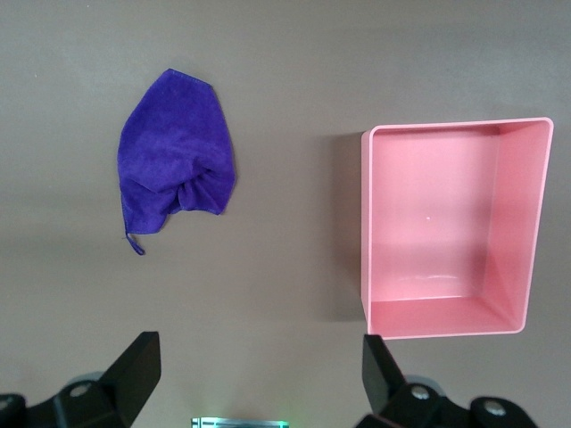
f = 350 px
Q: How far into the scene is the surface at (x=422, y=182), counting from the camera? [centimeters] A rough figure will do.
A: 57 centimeters
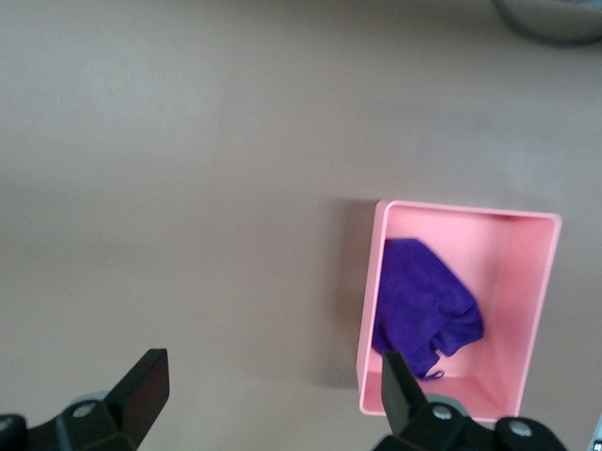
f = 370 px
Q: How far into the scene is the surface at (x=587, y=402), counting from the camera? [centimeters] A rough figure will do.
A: 66 centimeters
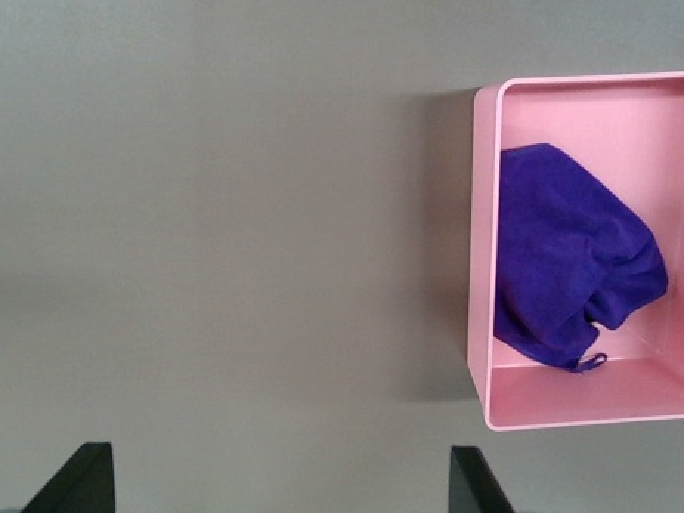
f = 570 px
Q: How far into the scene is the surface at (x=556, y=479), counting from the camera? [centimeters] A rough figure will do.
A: 70 centimeters
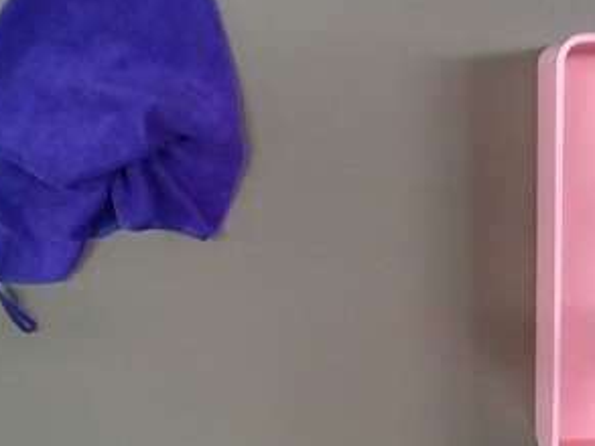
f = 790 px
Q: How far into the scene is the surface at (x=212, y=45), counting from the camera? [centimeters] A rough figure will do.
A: 55 centimeters
